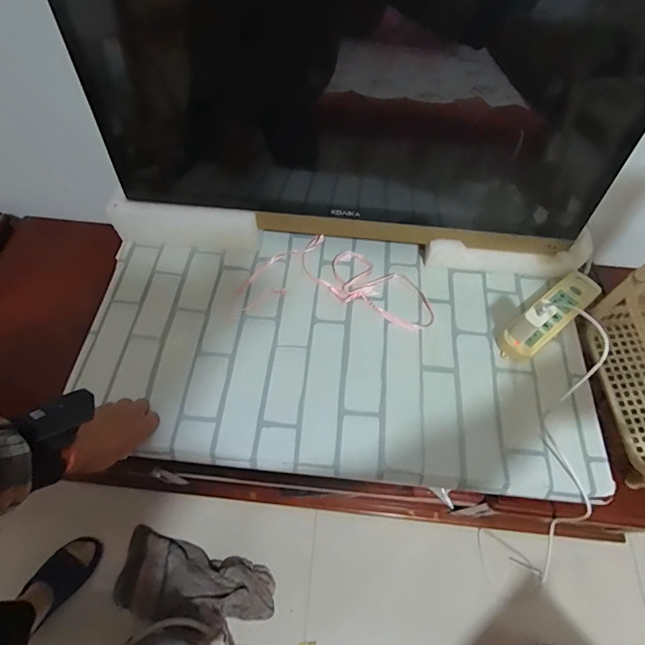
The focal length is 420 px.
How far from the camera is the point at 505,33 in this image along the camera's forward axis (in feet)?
2.760

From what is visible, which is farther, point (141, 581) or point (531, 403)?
point (141, 581)

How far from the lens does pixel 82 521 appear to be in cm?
103.0

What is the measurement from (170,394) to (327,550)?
65.5 cm

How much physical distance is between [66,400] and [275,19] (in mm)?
1284

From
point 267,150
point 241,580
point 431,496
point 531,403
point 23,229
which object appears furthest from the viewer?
point 267,150

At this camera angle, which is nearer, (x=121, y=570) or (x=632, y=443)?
(x=632, y=443)

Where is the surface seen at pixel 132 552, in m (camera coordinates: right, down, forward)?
(-0.450, 0.544, 1.025)

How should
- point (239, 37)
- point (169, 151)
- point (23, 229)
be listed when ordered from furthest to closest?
point (169, 151), point (239, 37), point (23, 229)

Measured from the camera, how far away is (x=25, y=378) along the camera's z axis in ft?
2.751

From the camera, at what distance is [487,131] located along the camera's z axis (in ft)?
6.394

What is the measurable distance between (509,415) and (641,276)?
0.255 metres

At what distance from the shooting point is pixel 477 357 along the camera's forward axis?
630 mm

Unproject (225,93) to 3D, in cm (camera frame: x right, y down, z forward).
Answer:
(-36.0, -85.7, 151.5)

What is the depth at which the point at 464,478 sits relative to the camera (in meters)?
0.555

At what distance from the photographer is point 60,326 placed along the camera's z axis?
874mm

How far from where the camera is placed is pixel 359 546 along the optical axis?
1034 mm

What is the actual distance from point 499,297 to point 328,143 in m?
1.673

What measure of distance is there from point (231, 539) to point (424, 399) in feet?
2.343

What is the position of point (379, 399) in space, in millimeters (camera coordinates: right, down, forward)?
(82, 108, 603)

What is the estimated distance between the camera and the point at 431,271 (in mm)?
695

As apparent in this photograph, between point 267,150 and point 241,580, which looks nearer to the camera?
point 241,580

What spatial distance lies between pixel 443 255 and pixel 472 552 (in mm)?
736
